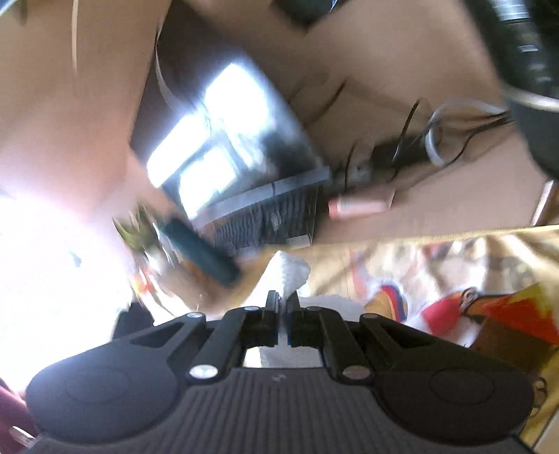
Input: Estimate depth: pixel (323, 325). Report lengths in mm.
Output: The z-distance from the camera to pixel (323, 325) is 88 mm.
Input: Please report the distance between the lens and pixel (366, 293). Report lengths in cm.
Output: The range from the camera to pixel (366, 293) is 29.0 cm.
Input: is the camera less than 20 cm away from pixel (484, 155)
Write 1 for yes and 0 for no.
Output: 0
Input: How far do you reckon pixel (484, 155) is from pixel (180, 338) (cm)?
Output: The distance separating pixel (484, 155) and pixel (180, 338) is roughly 42.5 cm.
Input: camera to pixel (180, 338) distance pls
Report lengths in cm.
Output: From the lens, pixel (180, 338) is about 6.7 cm away.
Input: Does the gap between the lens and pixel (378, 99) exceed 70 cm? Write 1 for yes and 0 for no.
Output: 0
